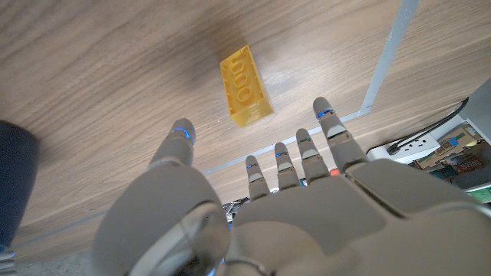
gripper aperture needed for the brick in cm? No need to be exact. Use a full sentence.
The brick is roughly 3 centimeters across.
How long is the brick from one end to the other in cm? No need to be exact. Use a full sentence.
The longest measurement of the brick is around 7 centimeters.
